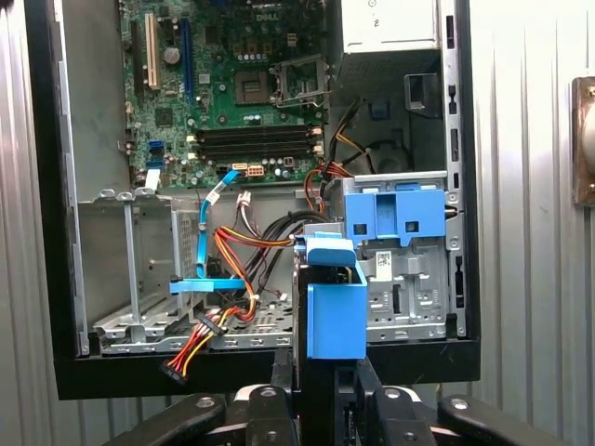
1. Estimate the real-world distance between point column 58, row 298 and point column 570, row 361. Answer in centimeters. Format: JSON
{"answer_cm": 59.8}
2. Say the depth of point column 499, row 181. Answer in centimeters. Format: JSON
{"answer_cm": 47.1}
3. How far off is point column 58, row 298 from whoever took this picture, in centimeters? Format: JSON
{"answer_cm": 30.2}
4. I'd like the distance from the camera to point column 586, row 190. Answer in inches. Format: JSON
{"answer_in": 18.1}
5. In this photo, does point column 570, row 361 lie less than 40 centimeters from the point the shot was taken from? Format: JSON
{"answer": false}
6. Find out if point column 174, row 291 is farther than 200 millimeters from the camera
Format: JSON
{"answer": true}
